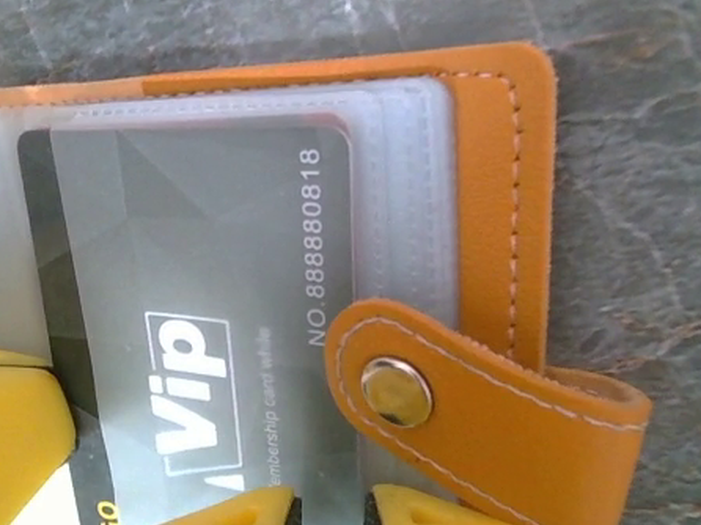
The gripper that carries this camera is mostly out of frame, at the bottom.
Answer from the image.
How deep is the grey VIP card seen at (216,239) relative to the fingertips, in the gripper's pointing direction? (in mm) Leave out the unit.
11

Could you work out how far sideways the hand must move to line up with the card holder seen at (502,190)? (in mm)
right: 20

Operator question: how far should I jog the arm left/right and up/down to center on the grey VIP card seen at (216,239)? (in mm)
left: 17, up: 40

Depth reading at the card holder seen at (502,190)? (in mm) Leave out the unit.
72

